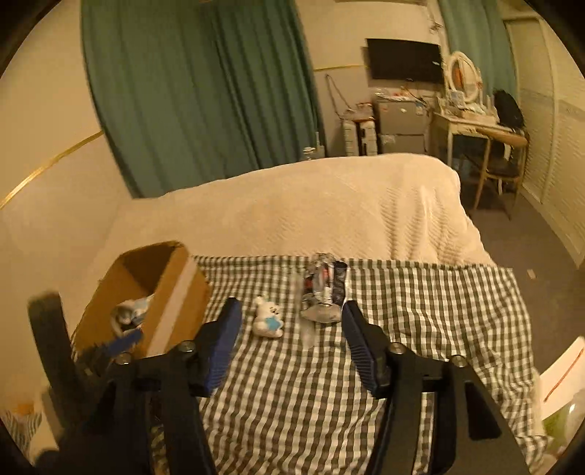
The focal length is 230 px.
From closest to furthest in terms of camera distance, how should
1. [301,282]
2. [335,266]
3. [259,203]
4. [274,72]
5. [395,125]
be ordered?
[335,266] < [301,282] < [259,203] < [395,125] < [274,72]

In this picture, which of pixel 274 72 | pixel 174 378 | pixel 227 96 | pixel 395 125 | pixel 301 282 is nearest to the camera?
pixel 174 378

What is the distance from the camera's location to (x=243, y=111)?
207.7 centimetres

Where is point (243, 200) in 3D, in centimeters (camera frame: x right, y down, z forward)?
(-14.0, -12.4, 61.5)

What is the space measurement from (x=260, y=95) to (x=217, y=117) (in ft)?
1.719

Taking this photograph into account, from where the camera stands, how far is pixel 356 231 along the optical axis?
1.575 feet

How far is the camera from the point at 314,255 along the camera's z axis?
1.502 feet

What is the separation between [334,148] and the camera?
6.971 feet

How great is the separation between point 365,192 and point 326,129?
1814 millimetres

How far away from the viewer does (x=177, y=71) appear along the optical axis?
3.898 ft

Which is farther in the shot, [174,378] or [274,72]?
[274,72]

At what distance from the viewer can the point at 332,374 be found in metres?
0.294

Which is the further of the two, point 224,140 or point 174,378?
point 224,140

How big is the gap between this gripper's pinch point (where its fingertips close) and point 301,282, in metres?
0.307

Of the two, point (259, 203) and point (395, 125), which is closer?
point (259, 203)

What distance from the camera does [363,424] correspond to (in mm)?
219

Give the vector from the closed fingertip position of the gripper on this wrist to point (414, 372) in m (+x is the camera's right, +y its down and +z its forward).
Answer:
(0.045, 0.012, -0.063)

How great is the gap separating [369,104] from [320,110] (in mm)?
504

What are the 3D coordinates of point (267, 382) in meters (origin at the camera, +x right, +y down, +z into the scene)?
(-0.039, 0.214, 0.301)

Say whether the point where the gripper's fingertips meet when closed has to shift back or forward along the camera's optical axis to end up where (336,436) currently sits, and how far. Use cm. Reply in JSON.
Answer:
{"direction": "forward", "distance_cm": 8.2}

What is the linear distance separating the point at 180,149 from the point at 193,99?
52.4cm

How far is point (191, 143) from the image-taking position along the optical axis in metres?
1.500

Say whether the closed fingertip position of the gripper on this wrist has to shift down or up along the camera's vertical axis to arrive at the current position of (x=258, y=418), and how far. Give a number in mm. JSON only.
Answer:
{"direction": "down", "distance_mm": 218}

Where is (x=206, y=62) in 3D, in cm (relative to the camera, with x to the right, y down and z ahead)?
(-83.4, -174.5, 150.8)

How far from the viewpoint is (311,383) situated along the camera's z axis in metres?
0.288

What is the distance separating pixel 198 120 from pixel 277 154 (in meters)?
1.034

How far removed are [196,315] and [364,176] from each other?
1.712ft
